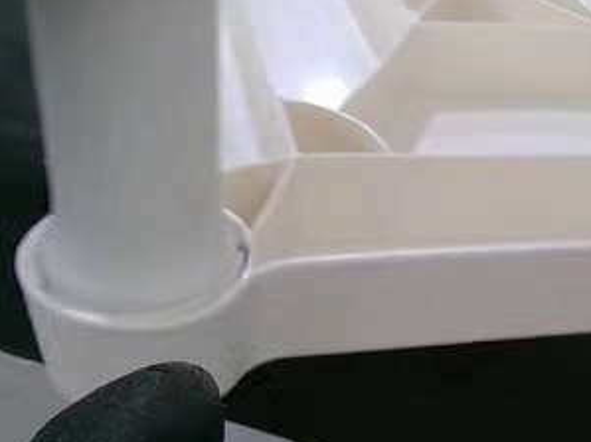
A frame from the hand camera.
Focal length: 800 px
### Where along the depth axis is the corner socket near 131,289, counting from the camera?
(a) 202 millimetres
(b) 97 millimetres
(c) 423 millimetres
(a)

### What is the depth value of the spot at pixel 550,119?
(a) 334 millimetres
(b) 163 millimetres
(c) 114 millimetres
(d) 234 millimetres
(a)

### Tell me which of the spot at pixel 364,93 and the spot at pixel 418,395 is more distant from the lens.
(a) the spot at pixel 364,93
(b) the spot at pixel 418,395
(a)

